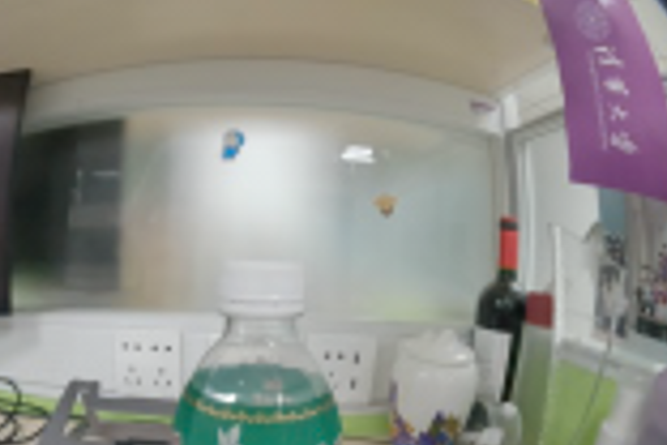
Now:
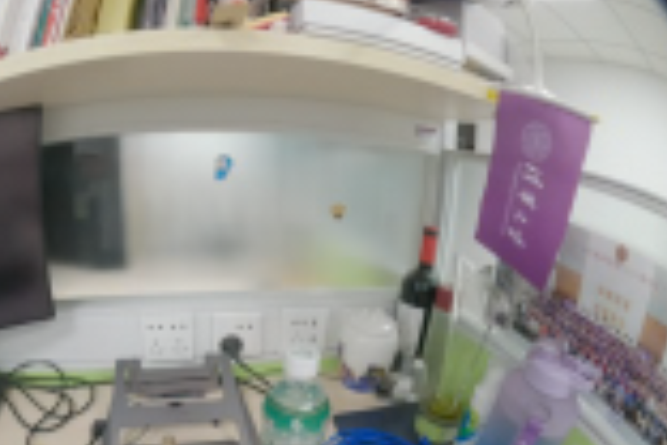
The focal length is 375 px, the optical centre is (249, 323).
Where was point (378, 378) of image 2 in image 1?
[448, 437]
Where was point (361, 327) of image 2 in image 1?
[422, 355]
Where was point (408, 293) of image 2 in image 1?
[487, 315]
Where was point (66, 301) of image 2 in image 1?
[37, 307]
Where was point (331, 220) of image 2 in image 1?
[377, 218]
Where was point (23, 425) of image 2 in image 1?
out of view
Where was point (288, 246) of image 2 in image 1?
[320, 249]
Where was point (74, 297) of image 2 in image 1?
[46, 302]
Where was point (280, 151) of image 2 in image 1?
[304, 125]
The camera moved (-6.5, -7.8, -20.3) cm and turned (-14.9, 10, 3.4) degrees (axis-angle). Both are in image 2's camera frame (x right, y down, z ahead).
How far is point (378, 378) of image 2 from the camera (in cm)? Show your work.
Same point in image 1: (448, 437)
Lens distortion: too large to triangulate
Estimated depth ≈ 60.4 cm
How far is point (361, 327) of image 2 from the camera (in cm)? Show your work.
Same point in image 1: (422, 355)
Lens distortion: too large to triangulate
Estimated depth ≈ 57.6 cm
